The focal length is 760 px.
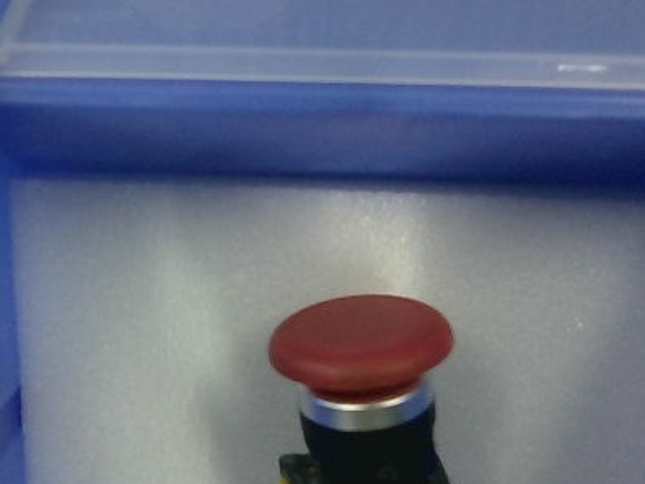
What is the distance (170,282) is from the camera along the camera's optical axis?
0.180 metres

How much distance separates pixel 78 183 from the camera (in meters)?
0.174

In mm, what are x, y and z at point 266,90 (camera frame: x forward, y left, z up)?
(135, 10, 27)

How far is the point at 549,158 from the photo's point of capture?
0.163 meters

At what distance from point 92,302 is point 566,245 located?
0.372 feet

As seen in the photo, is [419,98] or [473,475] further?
[473,475]

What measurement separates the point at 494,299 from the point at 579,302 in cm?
2.0

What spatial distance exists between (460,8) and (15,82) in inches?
3.26

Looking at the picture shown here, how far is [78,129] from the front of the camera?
0.148 metres

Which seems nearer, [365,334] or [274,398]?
[365,334]

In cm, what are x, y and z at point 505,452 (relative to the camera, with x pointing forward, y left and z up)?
(19.4, -4.6, -5.3)

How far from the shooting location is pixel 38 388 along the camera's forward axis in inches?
7.23

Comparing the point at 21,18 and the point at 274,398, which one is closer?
the point at 21,18

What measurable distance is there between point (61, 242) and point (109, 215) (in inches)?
0.53

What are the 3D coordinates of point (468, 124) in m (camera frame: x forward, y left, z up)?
(0.144, -0.027, 0.022)

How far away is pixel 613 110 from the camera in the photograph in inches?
5.55

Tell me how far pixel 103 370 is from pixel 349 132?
87mm

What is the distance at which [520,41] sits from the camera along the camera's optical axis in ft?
0.467

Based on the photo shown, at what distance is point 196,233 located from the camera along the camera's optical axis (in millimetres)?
178

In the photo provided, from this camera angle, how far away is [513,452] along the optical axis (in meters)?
0.194

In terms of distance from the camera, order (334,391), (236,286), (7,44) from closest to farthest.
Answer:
(7,44)
(334,391)
(236,286)

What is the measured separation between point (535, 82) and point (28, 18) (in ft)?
0.301

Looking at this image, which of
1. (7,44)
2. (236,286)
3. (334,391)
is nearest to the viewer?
(7,44)
